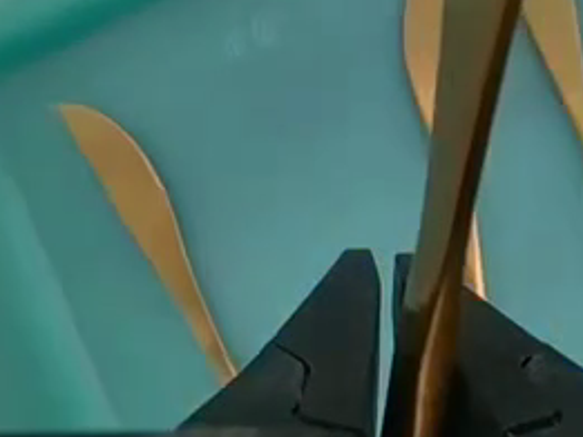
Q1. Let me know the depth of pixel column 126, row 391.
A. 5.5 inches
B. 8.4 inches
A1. B

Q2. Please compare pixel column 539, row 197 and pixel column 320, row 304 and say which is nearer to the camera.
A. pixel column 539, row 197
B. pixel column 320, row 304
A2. B

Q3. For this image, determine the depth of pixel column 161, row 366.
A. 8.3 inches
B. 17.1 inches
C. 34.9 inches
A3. A

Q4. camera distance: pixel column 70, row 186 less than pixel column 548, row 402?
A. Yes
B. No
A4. B

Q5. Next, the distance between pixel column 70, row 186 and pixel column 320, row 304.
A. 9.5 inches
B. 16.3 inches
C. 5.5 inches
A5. C

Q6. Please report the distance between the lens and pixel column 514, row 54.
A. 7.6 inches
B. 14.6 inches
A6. A

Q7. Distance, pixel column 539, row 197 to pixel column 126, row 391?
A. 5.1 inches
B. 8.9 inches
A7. A

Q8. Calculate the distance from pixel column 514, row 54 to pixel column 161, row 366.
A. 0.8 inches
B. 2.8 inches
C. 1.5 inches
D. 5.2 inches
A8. D

